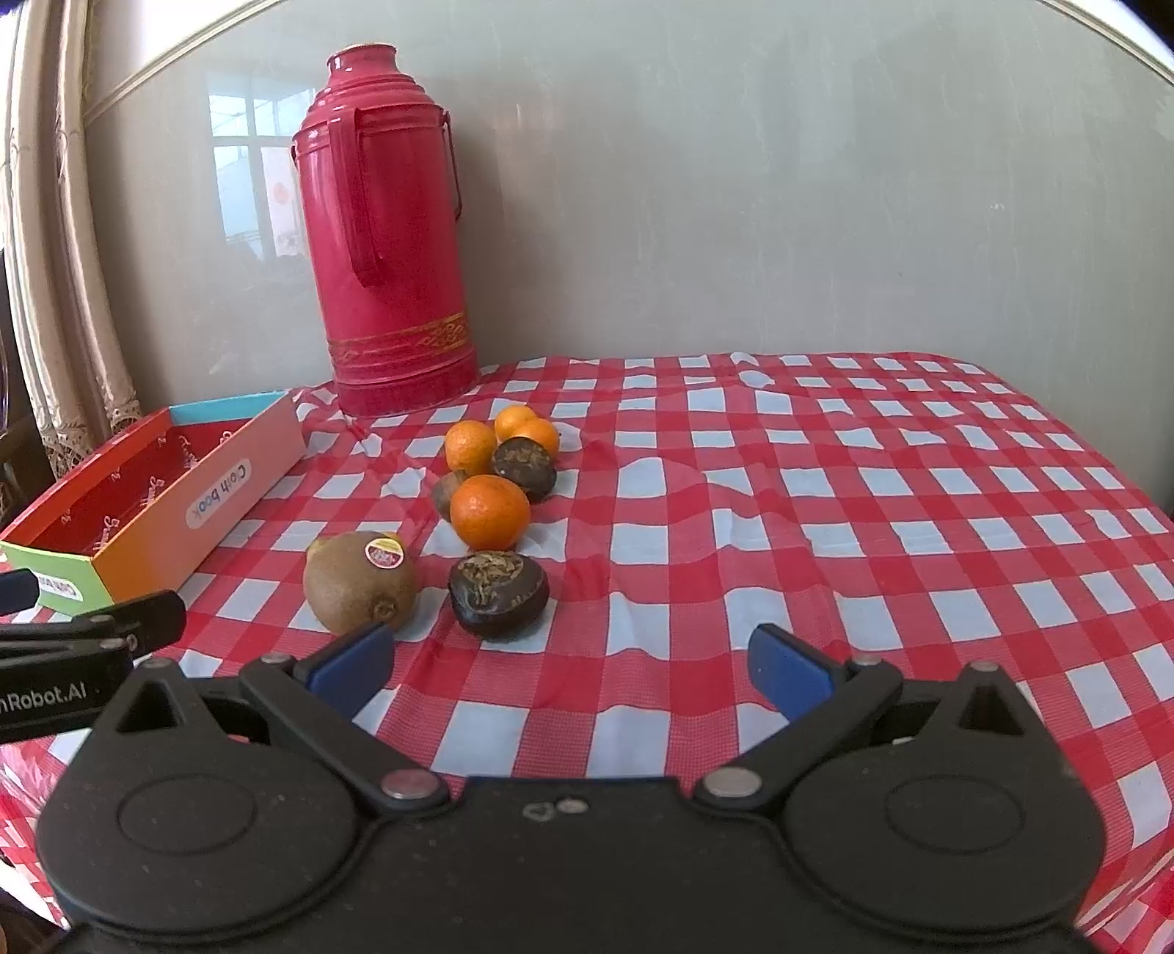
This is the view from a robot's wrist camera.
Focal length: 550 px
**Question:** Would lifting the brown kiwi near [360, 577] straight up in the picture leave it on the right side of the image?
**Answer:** No

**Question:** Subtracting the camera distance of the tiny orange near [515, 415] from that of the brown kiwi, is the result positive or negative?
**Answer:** Negative

